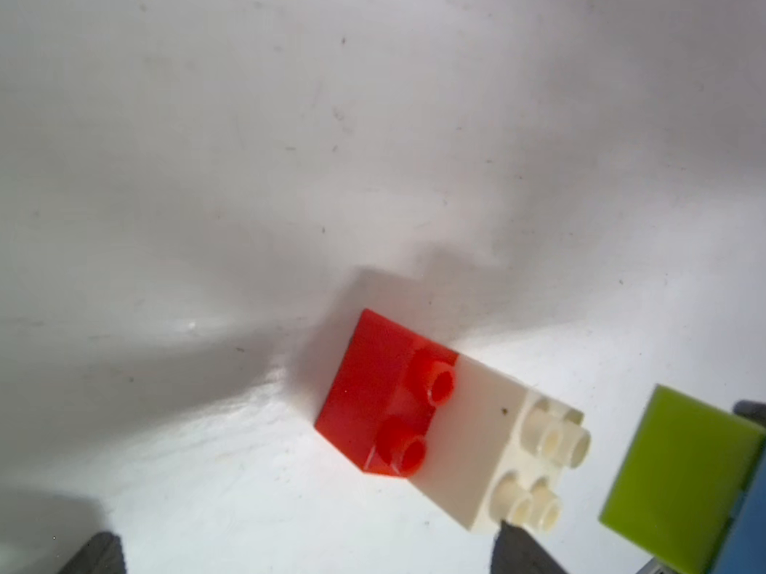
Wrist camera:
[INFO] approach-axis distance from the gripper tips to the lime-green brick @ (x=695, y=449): 1.2 cm
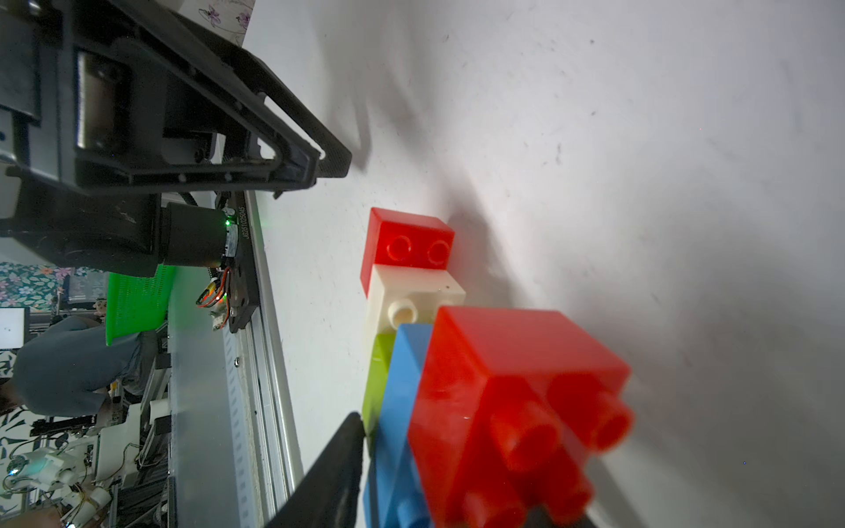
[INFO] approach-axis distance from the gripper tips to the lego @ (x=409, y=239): 3.8 cm
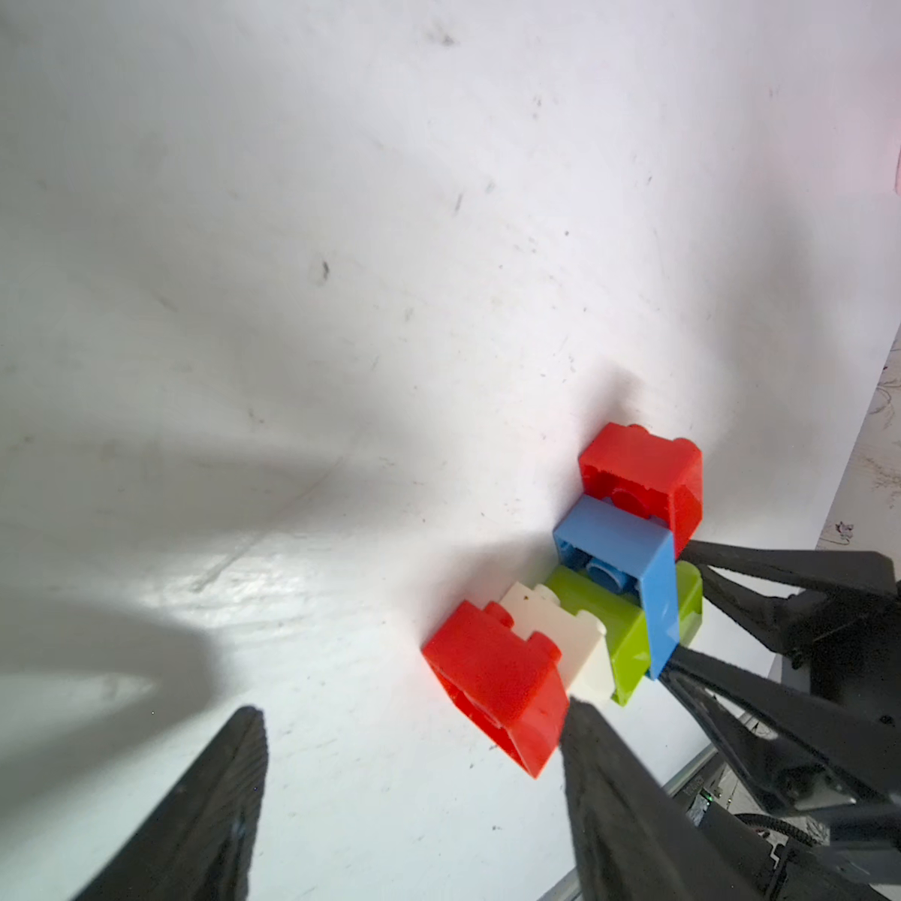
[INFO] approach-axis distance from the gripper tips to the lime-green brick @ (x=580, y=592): 6.3 cm
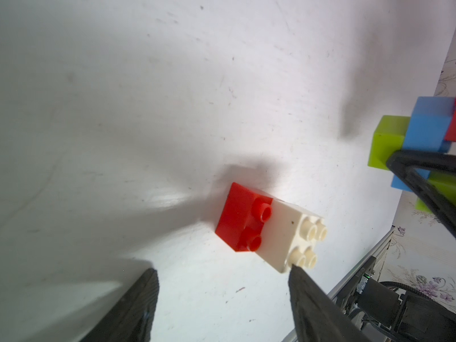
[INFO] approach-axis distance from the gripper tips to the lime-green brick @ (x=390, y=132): 8.5 cm
